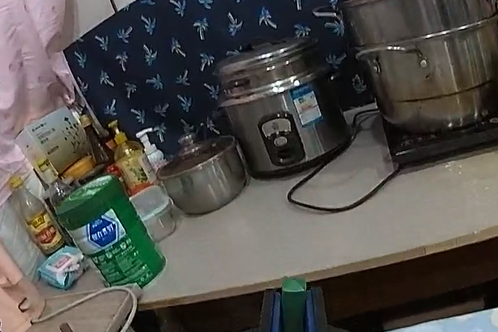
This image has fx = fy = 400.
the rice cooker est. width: 23cm
